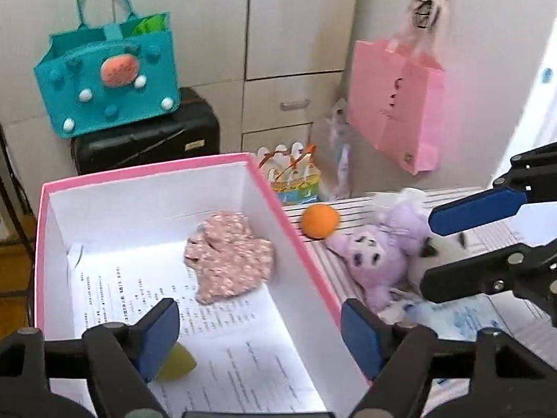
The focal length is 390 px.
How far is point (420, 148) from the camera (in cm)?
84.4
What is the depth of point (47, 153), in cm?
98.7
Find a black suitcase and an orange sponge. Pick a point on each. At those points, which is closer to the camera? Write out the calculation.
Black suitcase: at (152, 138), depth ~ 85.2 cm
Orange sponge: at (319, 220), depth ~ 44.1 cm
Compare the depths: 44.1 < 85.2
Closer to the camera: orange sponge
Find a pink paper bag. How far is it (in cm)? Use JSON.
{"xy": [398, 112], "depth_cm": 88.4}
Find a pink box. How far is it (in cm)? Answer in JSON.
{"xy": [282, 222], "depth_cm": 33.1}
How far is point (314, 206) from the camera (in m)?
0.45
